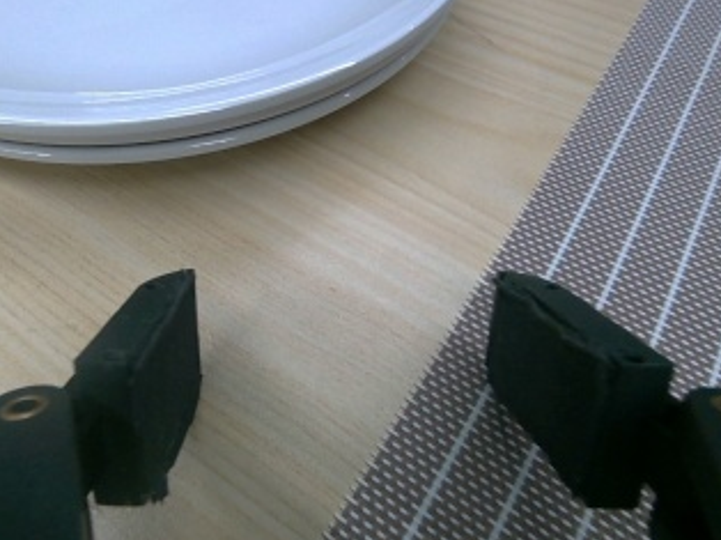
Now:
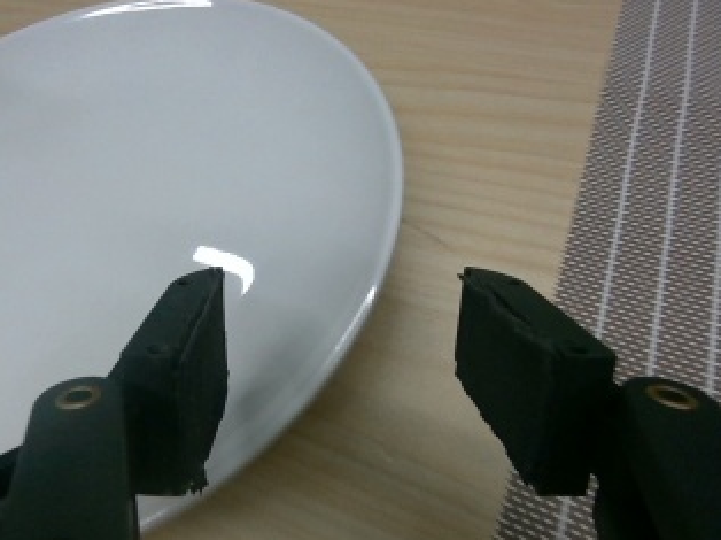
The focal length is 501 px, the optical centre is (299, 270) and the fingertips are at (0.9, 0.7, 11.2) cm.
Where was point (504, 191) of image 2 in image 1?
[560, 20]
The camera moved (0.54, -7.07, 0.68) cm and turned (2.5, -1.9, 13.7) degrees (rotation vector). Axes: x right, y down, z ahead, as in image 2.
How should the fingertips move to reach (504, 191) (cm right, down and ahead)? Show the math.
In image 1: (560, 20)
Lens distortion: small
Without the rotation = (560, 20) rotated by (-2.5, 1.9, -13.7) degrees = (511, -13)
Disparity in y = -13 - 191 = -204 px
Pixels from centre = -13 - 270 = -283 px
Depth = (focal length · move down - pixels from centre · move ahead) / disparity = (501 · (-7.07) - (-283) · 0.68) / (-204) = (-3542.07 - (-192.44)) / (-204) = -3349.63 / (-204) = 16.4 cm
Right of the camera = (x - centre x) · depth / focal length = (504 - 299) · 16.4 / 501 = 6.7 cm
Down from the camera = (y - centre y) · depth / focal length = (191 - 270) · 16.4 / 501 = -2.6 cm
Offset = (right, down, depth) - fingertips = (6.7, -2.6, 16.4) - (0.9, 0.7, 11.2) = (5.8, -3.3, 5.2) cm
Would the fingertips close on that exact spot? no
